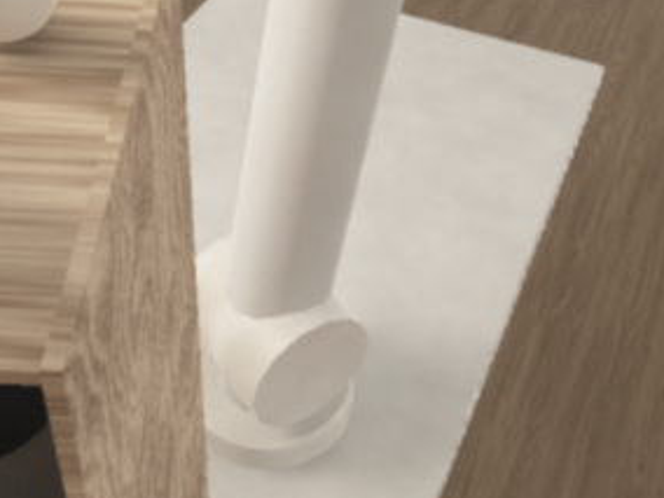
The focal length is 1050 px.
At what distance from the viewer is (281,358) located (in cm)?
77.2

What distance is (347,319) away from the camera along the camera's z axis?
2.603 ft

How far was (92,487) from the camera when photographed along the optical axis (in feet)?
1.024

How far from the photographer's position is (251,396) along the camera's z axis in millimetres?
785

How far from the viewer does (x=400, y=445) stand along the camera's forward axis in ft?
2.910

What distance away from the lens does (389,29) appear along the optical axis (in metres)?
0.652

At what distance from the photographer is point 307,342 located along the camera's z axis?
30.71 inches

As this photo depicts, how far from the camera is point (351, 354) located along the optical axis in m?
0.829
